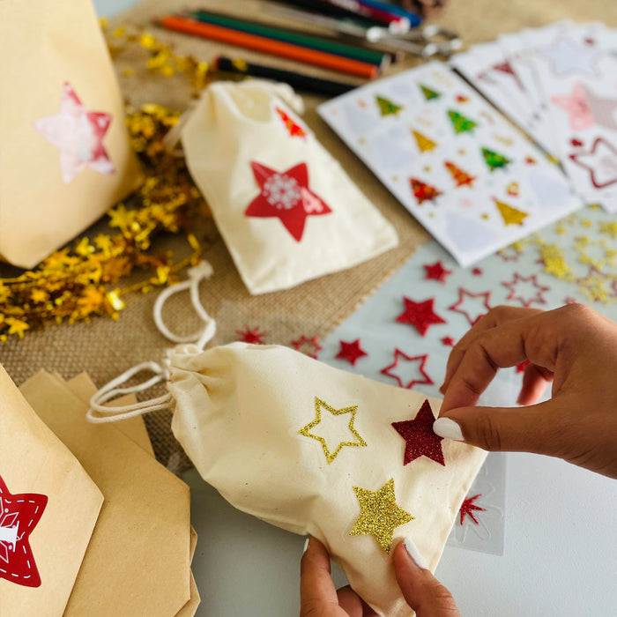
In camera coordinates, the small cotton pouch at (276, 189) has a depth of 43.3 centimetres.
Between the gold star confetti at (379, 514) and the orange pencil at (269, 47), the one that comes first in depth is the gold star confetti.
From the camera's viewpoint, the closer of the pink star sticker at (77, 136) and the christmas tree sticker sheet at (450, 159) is the pink star sticker.
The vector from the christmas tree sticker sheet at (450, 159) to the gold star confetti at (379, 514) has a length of 24.8 centimetres.
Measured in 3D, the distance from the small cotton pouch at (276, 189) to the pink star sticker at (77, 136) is 10.9 centimetres.
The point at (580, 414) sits 31.5 centimetres from the camera.
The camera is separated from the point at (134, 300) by 43.1 centimetres.
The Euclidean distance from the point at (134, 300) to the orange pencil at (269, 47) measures 22.0 centimetres.
